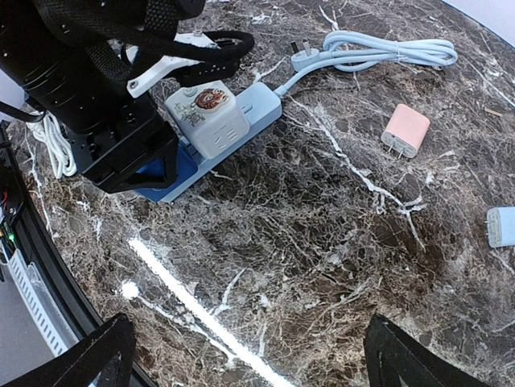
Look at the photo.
Question: If the pale blue power strip at pixel (260, 104) tows the pink plug at pixel (405, 132) behind it, which way is the pair heading in the image, left or right?
Answer: Left.

Question: In a horizontally mirrored copy of this shot, the pink plug at pixel (405, 132) sits on which side of the pale blue power strip at pixel (260, 104), left or right?
Answer: Left.

